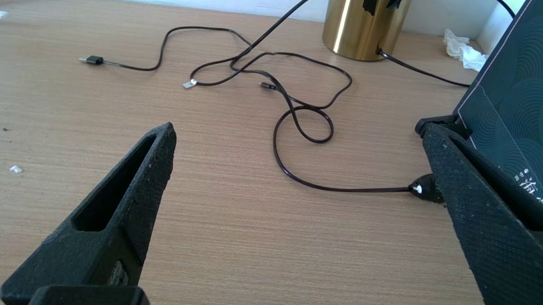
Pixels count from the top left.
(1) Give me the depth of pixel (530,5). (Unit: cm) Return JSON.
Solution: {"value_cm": 31.3}
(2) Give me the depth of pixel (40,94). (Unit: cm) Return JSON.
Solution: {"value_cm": 39.0}
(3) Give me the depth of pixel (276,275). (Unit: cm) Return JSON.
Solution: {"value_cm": 27.4}
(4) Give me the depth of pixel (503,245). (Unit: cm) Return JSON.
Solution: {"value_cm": 7.6}
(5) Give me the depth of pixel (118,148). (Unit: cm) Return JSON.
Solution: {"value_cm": 34.7}
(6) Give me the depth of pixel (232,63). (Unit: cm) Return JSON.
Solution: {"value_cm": 46.0}
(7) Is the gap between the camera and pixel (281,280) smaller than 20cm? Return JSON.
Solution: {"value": false}
